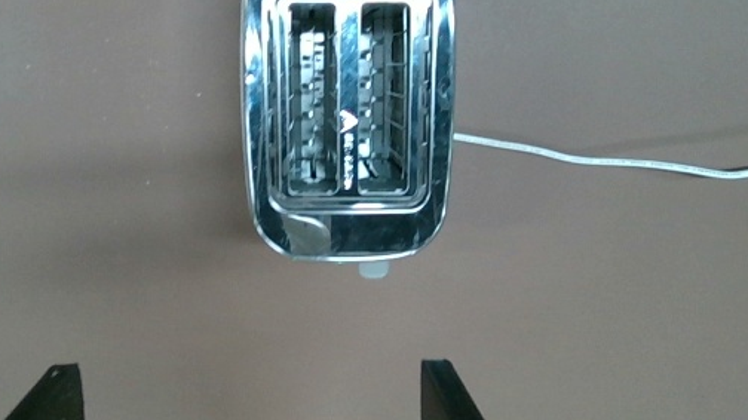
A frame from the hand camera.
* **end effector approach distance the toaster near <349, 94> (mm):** 263
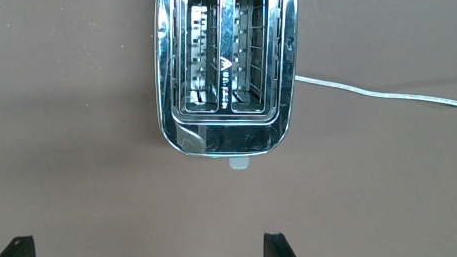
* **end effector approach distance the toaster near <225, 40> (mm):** 270
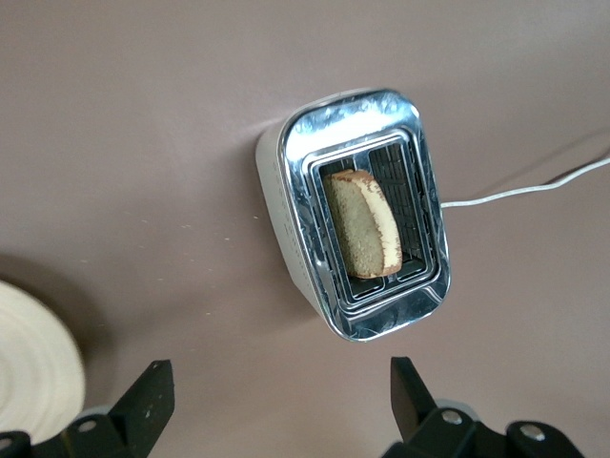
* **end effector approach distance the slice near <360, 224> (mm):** 178
